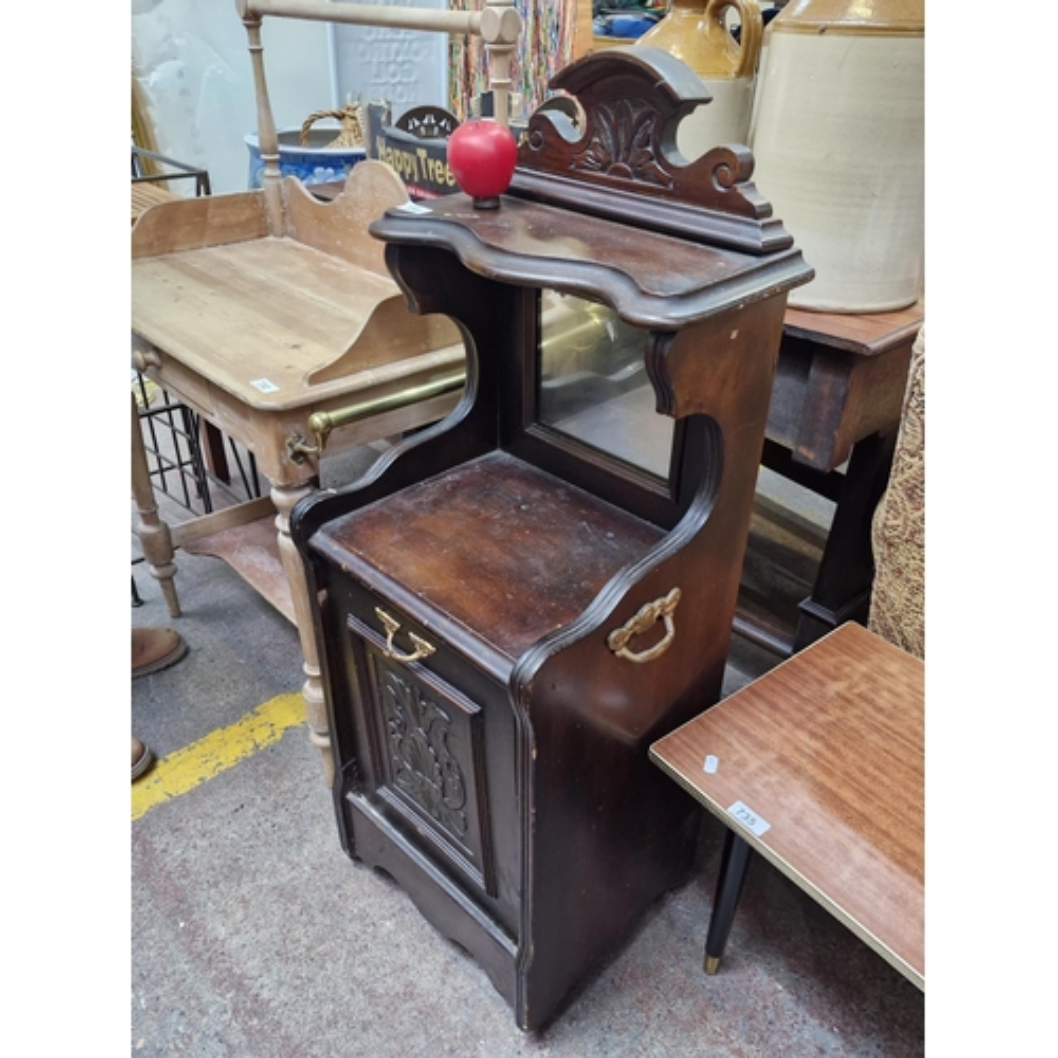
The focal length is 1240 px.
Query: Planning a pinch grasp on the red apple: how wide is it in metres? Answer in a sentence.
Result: The red apple is approximately 0.07 metres in width.
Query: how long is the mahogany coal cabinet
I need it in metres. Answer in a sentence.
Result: The span of the mahogany coal cabinet along its longest direction is 1.08 metres.
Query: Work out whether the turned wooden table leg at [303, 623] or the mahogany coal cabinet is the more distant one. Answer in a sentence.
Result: Seen from the camera, of the turned wooden table leg at [303, 623] and the mahogany coal cabinet the further one is the turned wooden table leg.
